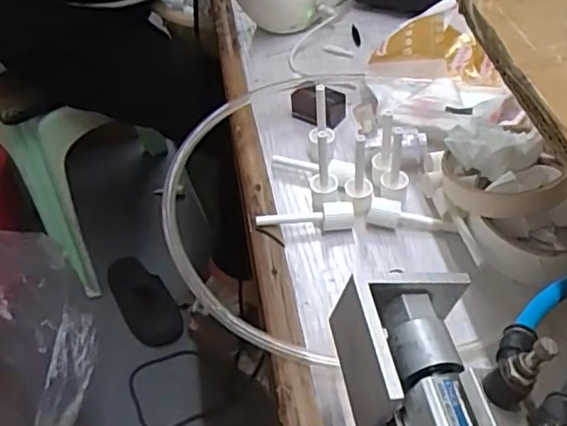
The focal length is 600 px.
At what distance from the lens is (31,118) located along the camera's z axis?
38.38 inches

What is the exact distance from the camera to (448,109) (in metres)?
0.427

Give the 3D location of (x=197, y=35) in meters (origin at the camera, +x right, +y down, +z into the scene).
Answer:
(-0.126, -0.268, 0.908)

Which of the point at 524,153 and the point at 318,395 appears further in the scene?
the point at 524,153

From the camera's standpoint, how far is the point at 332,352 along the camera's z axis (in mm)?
338

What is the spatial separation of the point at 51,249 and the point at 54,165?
0.203 meters

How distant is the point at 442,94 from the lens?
43.2 centimetres

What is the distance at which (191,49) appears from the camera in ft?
2.991

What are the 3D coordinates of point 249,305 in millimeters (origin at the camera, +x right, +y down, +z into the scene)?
(-58, 168, 1135)

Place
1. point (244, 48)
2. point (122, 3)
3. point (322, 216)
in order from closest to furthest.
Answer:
1. point (322, 216)
2. point (244, 48)
3. point (122, 3)

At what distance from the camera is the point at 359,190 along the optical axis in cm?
40.6

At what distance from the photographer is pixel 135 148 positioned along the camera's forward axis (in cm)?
157.5

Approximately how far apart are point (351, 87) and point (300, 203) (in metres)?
0.129

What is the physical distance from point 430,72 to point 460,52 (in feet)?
0.107

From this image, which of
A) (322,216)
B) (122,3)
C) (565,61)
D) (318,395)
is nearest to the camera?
(565,61)

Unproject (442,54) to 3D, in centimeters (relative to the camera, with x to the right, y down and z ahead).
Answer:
(12.7, -12.6, 46.4)

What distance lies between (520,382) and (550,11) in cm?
19.8

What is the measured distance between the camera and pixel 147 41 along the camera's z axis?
3.038 feet

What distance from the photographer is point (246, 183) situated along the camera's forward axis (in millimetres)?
437

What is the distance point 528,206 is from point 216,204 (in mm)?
776
